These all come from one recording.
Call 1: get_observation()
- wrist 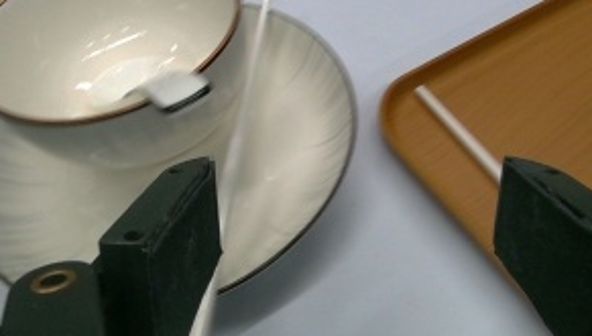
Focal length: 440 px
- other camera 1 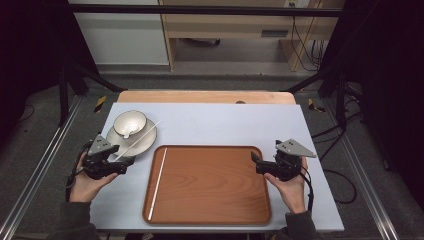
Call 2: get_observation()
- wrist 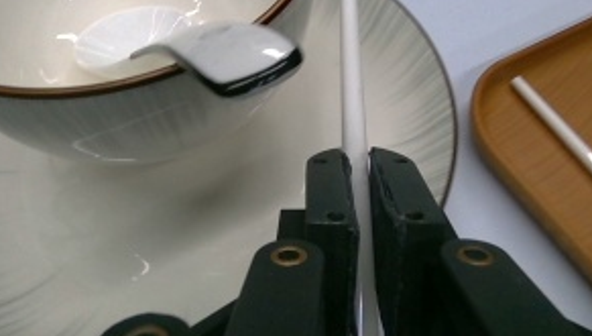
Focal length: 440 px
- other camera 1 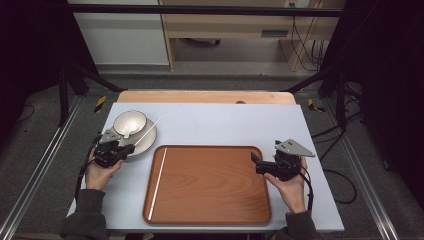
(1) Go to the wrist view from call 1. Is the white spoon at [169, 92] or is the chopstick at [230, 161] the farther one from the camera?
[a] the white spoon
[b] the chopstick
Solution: [b] the chopstick
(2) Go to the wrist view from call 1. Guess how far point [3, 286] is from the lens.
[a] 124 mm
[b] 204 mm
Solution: [b] 204 mm
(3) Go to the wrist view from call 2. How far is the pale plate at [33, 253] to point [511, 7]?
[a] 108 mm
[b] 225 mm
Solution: [b] 225 mm
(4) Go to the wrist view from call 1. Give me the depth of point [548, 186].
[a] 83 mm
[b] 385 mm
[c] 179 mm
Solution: [a] 83 mm
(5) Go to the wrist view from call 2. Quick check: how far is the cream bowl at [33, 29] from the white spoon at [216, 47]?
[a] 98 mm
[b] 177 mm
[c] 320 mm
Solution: [a] 98 mm
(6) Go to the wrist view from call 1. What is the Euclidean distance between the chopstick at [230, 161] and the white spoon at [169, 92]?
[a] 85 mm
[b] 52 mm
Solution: [a] 85 mm
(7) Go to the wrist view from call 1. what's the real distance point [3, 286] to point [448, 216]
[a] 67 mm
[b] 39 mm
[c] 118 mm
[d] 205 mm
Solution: [d] 205 mm
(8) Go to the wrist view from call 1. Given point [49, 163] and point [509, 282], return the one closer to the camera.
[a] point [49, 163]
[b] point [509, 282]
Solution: [b] point [509, 282]
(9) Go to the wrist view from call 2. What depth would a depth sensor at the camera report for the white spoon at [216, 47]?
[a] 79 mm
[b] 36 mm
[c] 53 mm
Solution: [a] 79 mm
